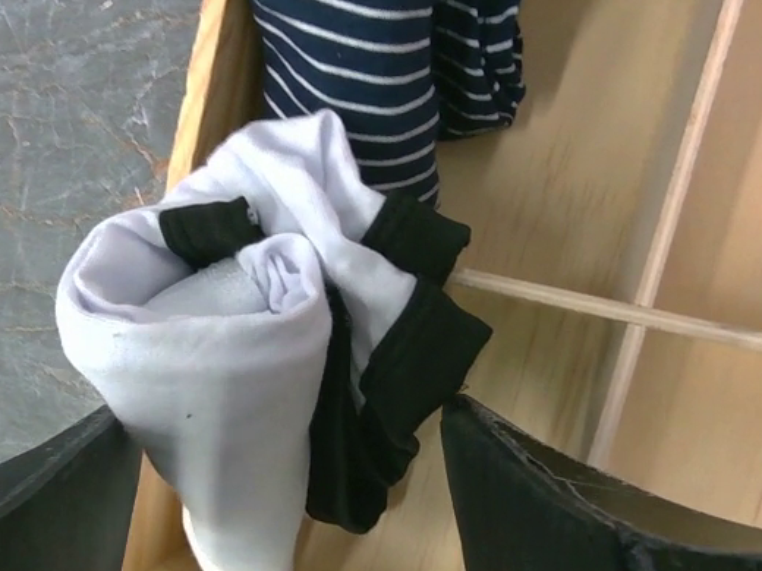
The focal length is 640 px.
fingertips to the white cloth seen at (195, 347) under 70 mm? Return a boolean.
true

